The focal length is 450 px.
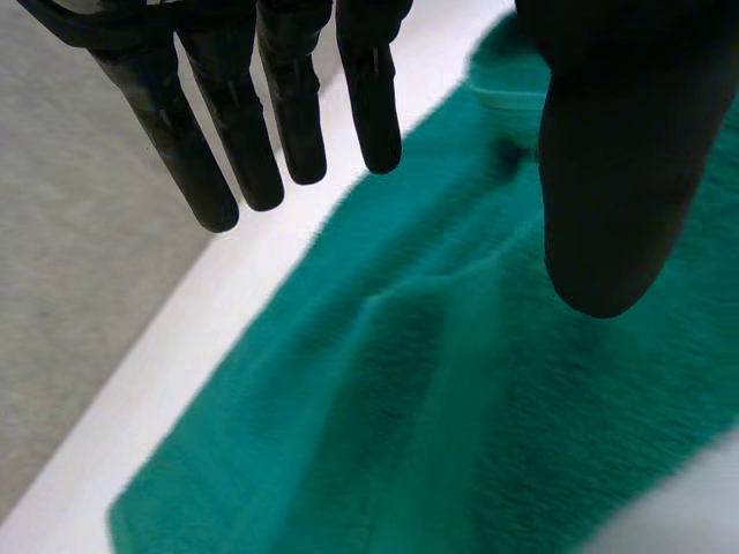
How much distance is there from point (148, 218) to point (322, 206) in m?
0.299

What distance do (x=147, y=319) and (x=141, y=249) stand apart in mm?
89

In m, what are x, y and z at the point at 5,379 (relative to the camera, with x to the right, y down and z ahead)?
(-0.393, 0.106, 0.483)

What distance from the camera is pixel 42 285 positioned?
0.508 m

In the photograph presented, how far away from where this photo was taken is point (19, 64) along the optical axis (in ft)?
1.648

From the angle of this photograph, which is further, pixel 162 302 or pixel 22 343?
pixel 162 302

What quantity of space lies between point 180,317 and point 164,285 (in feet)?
0.391

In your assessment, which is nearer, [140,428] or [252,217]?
[140,428]

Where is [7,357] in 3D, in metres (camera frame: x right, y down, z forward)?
(-0.392, 0.083, 0.485)

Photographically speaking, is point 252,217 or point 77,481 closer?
point 77,481

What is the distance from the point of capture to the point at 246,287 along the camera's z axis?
41.1cm

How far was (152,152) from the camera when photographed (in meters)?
0.590

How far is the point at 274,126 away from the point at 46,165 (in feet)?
1.020

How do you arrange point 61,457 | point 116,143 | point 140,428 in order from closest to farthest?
point 140,428, point 61,457, point 116,143

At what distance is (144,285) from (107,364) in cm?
10.5

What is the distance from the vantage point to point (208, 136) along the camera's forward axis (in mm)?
637

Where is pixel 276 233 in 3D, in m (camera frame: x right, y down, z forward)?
(-0.094, -0.047, 0.452)

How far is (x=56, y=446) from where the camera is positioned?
1.670ft

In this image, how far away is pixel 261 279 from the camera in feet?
1.308

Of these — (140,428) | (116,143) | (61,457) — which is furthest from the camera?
(116,143)

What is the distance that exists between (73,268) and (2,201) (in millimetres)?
96

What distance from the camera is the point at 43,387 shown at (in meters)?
0.505

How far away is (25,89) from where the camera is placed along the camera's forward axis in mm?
505
